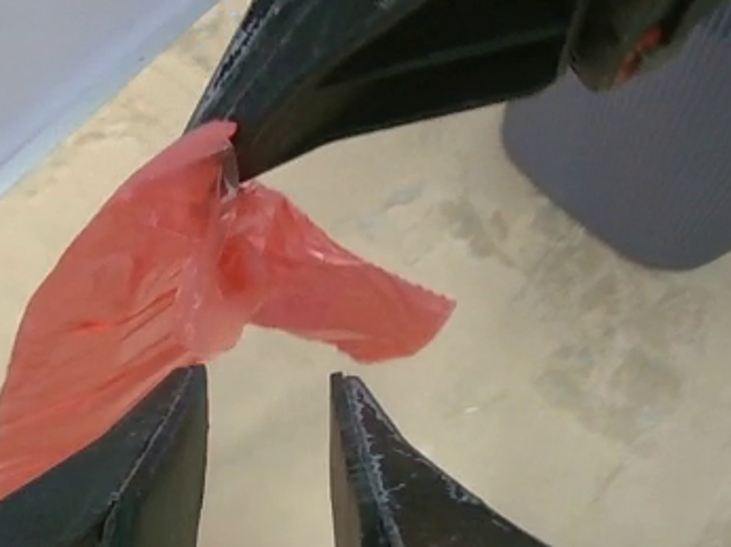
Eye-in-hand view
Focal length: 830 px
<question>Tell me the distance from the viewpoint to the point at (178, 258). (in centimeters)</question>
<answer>17.7 cm</answer>
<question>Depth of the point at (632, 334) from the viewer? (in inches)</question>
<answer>22.3 in</answer>
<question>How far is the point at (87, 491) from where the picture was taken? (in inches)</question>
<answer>3.5 in</answer>
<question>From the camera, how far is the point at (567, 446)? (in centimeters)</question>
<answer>51.6 cm</answer>
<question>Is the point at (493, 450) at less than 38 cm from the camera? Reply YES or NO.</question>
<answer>NO</answer>
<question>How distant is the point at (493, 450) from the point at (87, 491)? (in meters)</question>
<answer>0.443 m</answer>
